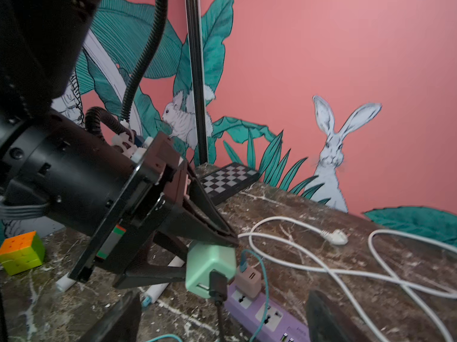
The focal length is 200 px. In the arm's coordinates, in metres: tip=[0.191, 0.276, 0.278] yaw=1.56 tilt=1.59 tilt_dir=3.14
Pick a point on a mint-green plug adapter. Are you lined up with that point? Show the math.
Mint-green plug adapter: at (206, 266)
Where the gripper would land if lowered vertically: below the picture
Gap right in the picture ≈ -0.013 m
Gap up in the picture ≈ 0.045 m
Picture right, in the arm's axes = (cos(yaw), sin(yaw)) = (cos(1.56), sin(1.56)) = (0.011, 1.000)
Picture up, in the arm's axes = (-sin(yaw), cos(yaw)) = (-1.000, 0.011)
Move = gap right * picture right + gap up * picture up = -0.013 * (0.011, 1.000) + 0.045 * (-1.000, 0.011) = (-0.045, -0.013) m
Goal = tip + move = (0.191, 0.276) + (-0.045, -0.013) = (0.146, 0.263) m
Distance to move = sqrt((-0.045)^2 + (-0.013)^2) = 0.047 m
Lined up (within 0.02 m)? 0.047 >= 0.02, so no
